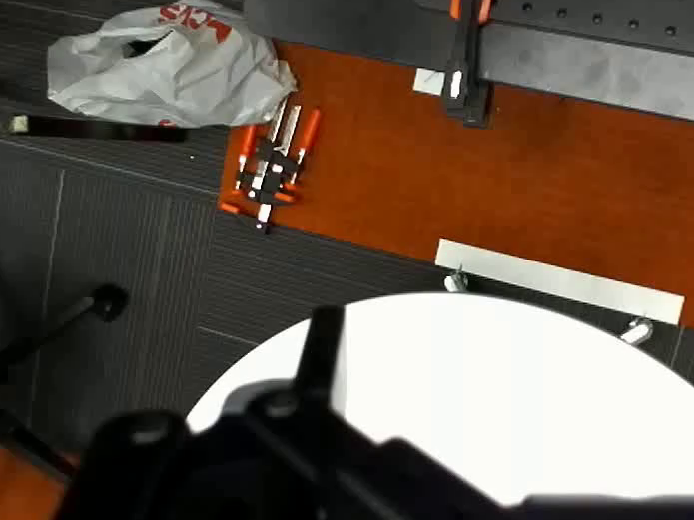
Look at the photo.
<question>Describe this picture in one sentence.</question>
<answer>A camera looks down past dark, blurry gripper parts at a round white surface, with a reddish-brown surface holding clamps and a white plastic bag beyond it.</answer>
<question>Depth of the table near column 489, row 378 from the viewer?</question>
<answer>0.59 m</answer>
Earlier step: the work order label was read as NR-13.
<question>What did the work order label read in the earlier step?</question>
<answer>NR-13</answer>
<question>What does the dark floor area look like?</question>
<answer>Dark grey with thin lines</answer>
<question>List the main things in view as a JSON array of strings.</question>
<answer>["white plastic bag", "clamps with orange handles", "round white surface", "reddish-brown surface", "white strip", "dark grey floor", "black gripper parts"]</answer>
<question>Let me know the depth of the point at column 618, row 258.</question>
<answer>1.31 m</answer>
